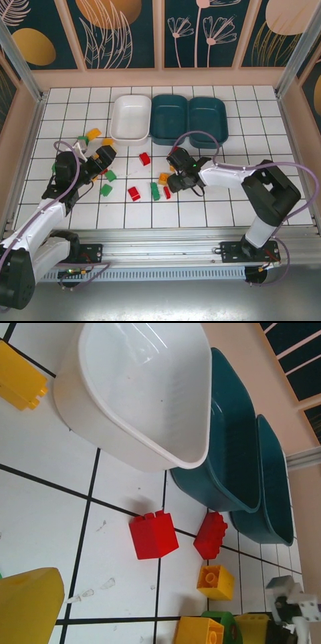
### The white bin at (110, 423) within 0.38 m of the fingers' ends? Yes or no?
yes

